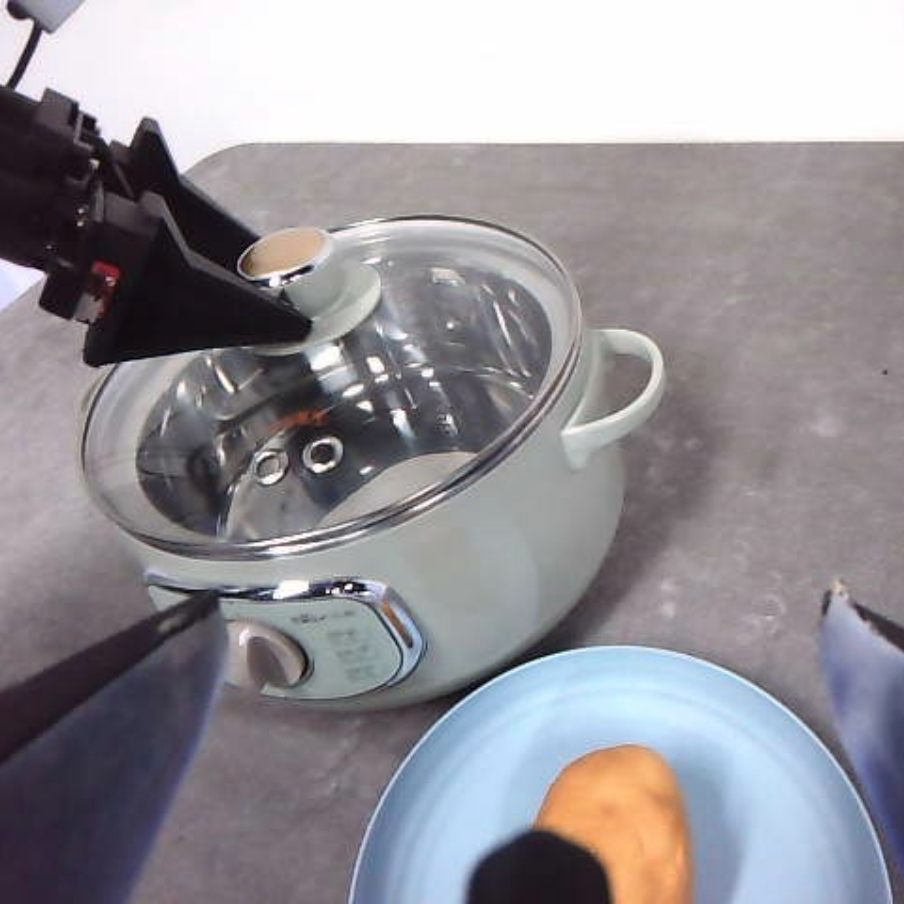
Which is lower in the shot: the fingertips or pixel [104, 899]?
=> pixel [104, 899]
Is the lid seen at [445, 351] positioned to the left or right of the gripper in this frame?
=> left
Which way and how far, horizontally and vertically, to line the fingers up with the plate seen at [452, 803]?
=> left by 31 millimetres; down by 204 millimetres
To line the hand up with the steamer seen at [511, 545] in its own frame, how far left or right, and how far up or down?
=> left by 5 millimetres; down by 94 millimetres
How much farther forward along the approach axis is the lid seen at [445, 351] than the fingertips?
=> 361 millimetres
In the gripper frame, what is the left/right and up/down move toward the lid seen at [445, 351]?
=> left by 45 millimetres; down by 52 millimetres
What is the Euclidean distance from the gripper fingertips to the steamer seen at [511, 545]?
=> 224 millimetres
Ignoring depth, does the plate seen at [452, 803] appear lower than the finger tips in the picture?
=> yes
